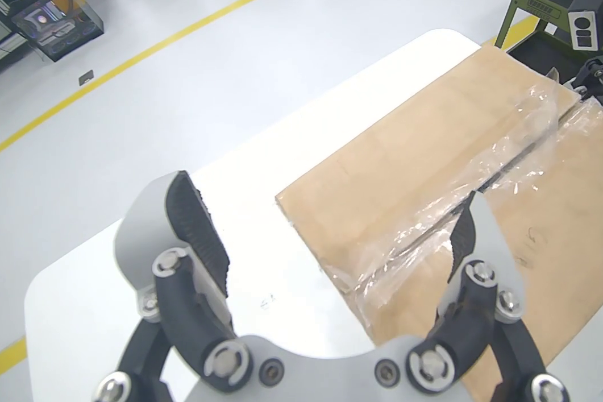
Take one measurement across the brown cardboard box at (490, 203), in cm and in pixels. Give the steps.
Real size ≈ 24.4 cm
Edge pixels: (413, 96), (580, 329)
Size in pixels = √((580 - 413)² + (329 - 96)²) = 287 px
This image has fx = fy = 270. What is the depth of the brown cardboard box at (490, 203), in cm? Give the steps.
Distance from the camera = focal length × real size / size in pixels = 270 × 24.4 / 287 = 23.0 cm
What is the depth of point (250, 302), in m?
0.387
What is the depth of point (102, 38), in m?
2.008
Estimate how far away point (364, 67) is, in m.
1.437
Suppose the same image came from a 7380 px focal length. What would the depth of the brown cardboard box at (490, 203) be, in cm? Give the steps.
Distance from the camera = focal length × real size / size in pixels = 7380 × 24.4 / 287 = 627.4 cm
